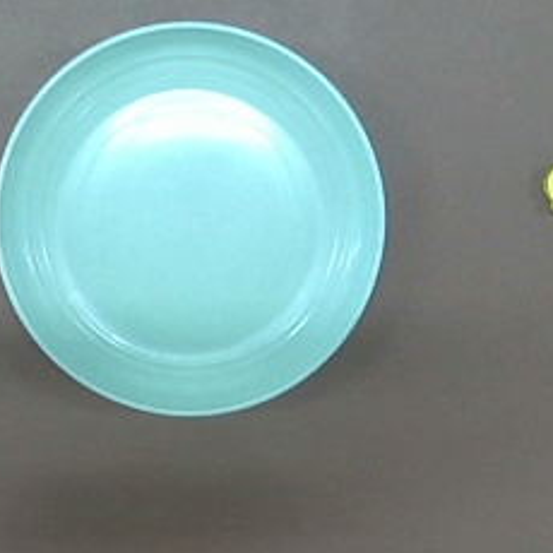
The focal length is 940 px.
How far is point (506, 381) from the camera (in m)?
0.520
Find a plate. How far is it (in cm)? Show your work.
Location: (188, 195)
Edge pixels: (188, 22), (188, 414)
Apparent size = 414 − 22 = 392 px
Physical size ≈ 19.7 cm
Depth = focal length × physical size ÷ apparent size = 940 × 19.7 ÷ 392 = 47.2 cm
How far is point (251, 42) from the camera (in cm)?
45.5
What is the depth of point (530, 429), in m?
0.526
